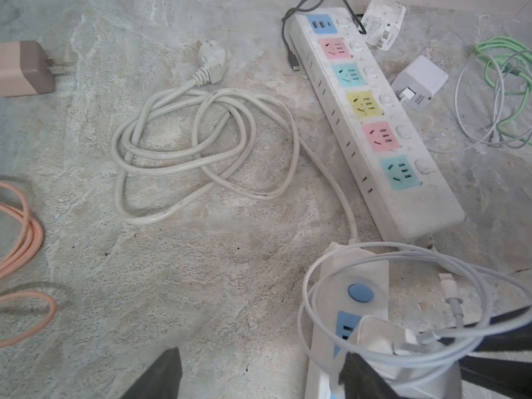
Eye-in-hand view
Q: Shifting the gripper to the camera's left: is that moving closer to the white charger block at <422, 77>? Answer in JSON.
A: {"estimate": "no"}
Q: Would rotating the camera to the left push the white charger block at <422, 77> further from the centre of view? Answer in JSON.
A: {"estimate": "yes"}
